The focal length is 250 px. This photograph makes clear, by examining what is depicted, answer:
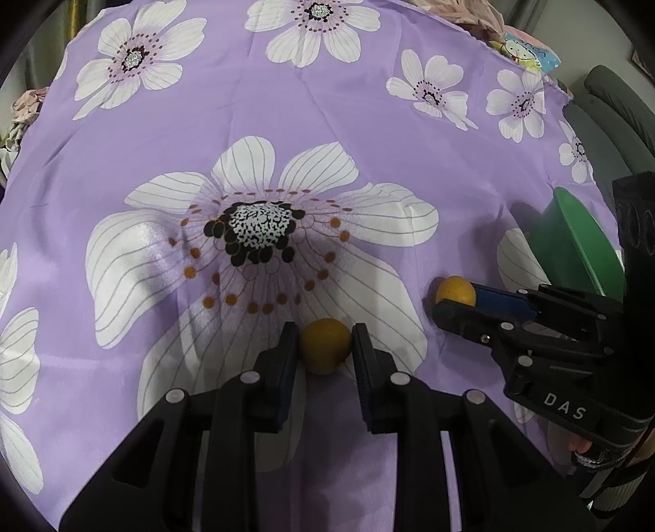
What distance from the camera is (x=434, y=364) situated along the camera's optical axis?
13.7 cm

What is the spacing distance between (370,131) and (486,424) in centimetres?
28.9

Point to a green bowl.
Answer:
(573, 242)

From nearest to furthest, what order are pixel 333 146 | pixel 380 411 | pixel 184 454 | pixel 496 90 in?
pixel 184 454, pixel 380 411, pixel 333 146, pixel 496 90

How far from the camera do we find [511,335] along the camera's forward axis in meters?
0.088

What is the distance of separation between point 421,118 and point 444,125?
56 millimetres

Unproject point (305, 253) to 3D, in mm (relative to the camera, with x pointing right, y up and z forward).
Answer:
(-12, 7, 134)

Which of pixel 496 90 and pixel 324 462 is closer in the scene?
pixel 324 462

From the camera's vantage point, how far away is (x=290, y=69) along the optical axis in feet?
1.029

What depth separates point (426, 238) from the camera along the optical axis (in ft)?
0.518

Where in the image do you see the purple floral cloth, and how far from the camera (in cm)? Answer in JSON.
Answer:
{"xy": [328, 123], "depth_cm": 24.7}

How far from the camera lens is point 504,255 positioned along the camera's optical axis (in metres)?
0.177

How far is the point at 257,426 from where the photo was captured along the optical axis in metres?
0.065

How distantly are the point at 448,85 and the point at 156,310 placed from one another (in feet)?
2.159

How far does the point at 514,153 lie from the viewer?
45.0 cm

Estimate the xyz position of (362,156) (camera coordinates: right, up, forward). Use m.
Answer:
(0.033, 0.107, 0.224)

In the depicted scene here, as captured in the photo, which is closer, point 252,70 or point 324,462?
point 324,462

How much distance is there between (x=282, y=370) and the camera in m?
0.083

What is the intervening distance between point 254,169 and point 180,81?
27.5 centimetres
